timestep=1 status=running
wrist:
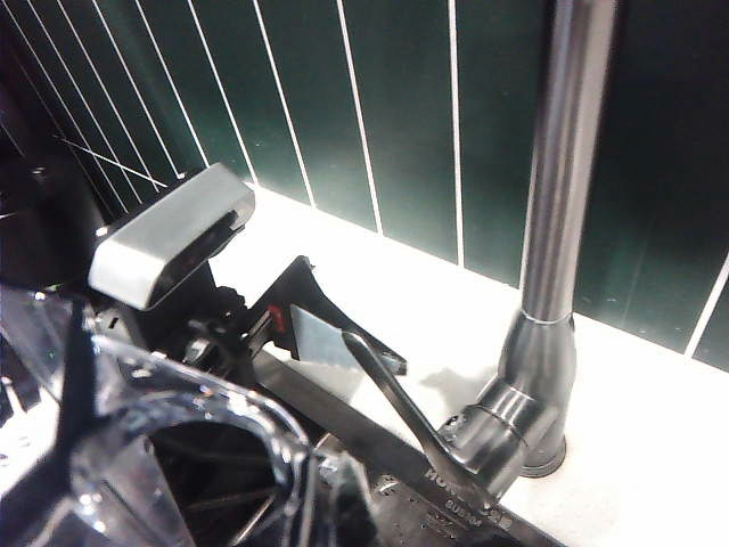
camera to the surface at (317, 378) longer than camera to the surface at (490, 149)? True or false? true
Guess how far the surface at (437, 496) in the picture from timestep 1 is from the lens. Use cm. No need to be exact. 33
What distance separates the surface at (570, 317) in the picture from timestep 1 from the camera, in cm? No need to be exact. 24
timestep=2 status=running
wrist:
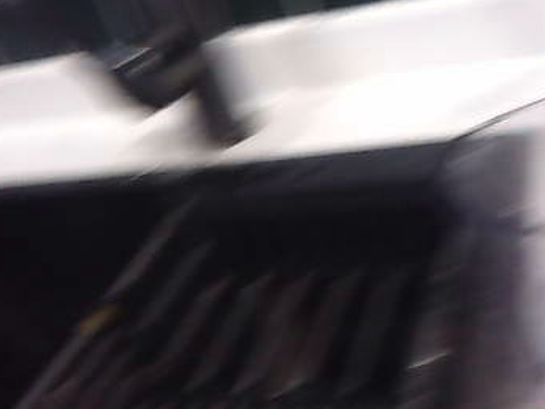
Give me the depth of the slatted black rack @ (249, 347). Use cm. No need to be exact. 43
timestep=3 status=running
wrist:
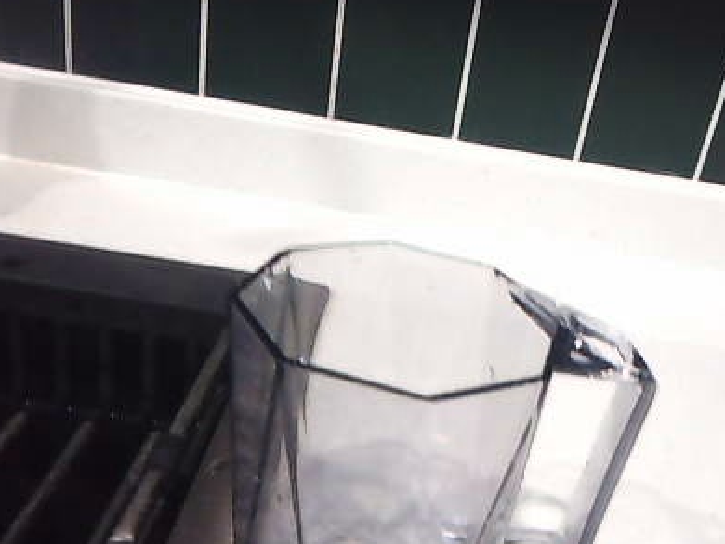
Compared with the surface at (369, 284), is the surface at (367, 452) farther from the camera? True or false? false
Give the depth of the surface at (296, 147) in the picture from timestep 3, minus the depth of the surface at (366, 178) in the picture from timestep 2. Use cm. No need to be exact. 10
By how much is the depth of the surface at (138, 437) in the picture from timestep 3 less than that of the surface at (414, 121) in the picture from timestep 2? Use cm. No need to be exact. 7
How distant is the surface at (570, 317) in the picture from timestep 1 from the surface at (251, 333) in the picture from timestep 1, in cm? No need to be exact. 16
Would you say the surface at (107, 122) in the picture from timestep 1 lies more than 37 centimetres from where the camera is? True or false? true
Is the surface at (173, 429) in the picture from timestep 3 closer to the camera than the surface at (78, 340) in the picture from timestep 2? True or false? true
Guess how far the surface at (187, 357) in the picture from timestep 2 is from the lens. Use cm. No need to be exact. 44
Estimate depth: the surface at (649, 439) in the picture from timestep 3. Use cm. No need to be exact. 35
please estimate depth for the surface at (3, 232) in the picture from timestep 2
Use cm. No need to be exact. 59
